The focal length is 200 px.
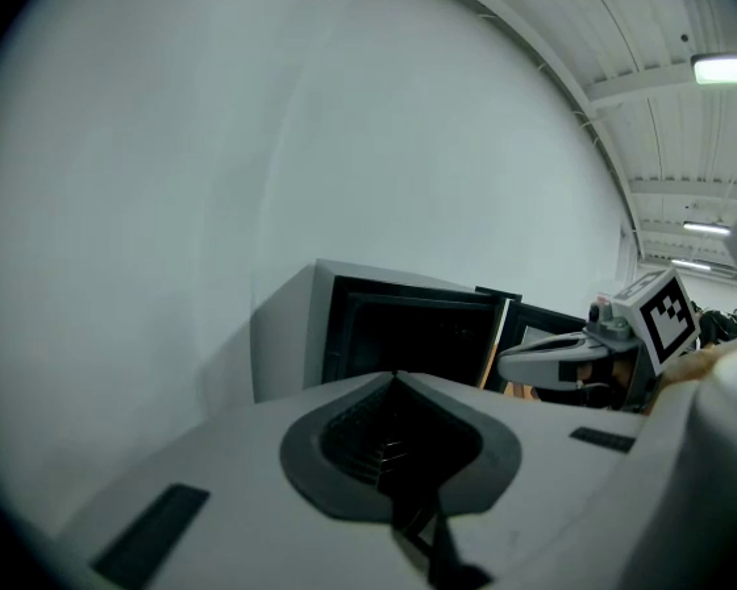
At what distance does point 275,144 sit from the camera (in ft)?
1.418

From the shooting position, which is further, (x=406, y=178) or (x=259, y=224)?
(x=406, y=178)

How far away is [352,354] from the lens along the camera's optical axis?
0.974ft

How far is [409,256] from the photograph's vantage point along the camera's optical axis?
2.133ft

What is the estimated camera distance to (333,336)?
0.272 m

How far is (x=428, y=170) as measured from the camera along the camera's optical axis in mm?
594

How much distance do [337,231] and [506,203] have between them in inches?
29.88

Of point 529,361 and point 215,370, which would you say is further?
point 215,370

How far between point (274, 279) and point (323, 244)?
0.173 m

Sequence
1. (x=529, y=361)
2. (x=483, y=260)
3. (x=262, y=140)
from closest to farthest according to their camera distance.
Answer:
1. (x=529, y=361)
2. (x=262, y=140)
3. (x=483, y=260)

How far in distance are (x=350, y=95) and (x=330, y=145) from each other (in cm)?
20.2

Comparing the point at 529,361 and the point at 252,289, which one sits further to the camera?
the point at 252,289

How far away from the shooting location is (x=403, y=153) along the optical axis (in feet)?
1.834

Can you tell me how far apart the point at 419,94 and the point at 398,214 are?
0.495 m

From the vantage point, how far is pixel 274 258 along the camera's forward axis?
530 millimetres

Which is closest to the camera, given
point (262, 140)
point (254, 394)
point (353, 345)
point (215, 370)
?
point (353, 345)

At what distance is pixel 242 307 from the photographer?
0.500 metres

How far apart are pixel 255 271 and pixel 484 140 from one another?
1.016 metres

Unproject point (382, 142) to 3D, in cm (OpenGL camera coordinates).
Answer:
(3.6, 48.7, -53.3)

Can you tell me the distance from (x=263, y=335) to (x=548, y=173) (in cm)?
160.9

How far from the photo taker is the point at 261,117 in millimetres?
389

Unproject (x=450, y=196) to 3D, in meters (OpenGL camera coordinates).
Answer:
(0.300, 0.361, -0.639)

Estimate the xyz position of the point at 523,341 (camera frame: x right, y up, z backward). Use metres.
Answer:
(0.318, -0.104, -0.341)
